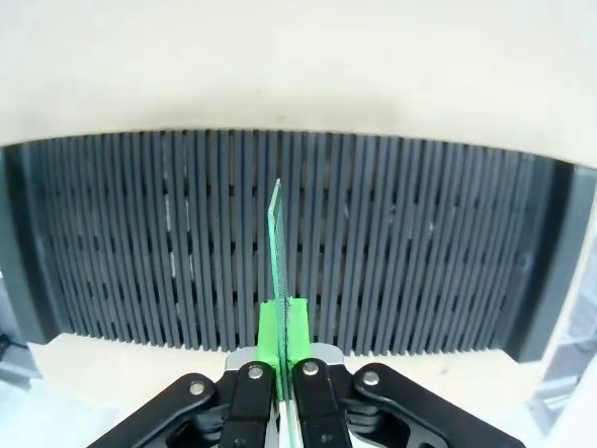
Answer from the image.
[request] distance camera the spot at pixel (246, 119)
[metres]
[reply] 0.249 meters
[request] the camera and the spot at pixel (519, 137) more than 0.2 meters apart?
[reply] yes
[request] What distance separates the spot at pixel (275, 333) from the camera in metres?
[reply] 0.123 meters
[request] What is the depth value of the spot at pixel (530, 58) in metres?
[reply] 0.228 meters
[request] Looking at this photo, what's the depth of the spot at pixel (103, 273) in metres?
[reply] 0.268 meters
